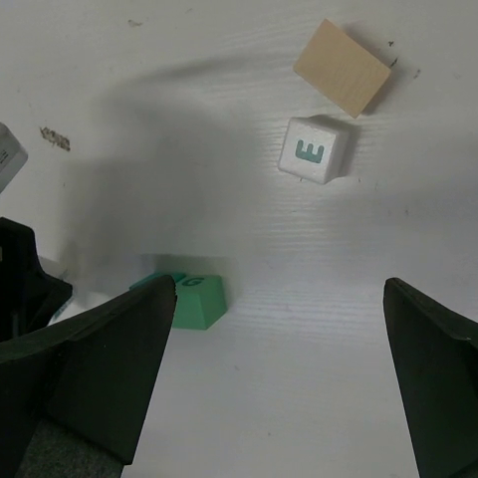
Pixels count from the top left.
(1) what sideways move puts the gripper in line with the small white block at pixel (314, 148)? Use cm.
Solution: 1.7 centimetres to the right
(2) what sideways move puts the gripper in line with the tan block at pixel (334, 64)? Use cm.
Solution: 2.6 centimetres to the right
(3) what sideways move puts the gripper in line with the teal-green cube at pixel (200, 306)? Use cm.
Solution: 5.7 centimetres to the left
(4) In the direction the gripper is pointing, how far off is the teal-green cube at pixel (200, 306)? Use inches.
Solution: 2.1 inches
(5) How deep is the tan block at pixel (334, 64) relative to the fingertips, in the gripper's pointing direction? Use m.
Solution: 0.115 metres
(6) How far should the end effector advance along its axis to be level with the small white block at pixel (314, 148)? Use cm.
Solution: 8.9 centimetres
